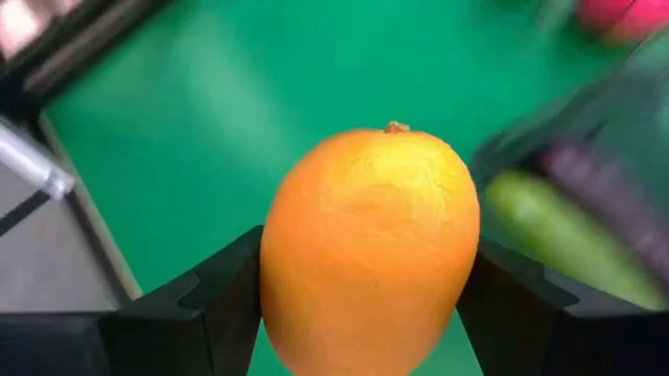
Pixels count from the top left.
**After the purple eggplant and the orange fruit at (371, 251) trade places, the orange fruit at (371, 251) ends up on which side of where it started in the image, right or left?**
right

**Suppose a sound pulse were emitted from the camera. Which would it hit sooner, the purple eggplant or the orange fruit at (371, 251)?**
the orange fruit

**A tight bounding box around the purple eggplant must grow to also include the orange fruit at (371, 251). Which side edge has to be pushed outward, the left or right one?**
left

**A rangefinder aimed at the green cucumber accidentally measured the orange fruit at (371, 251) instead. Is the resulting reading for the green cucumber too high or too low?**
too low

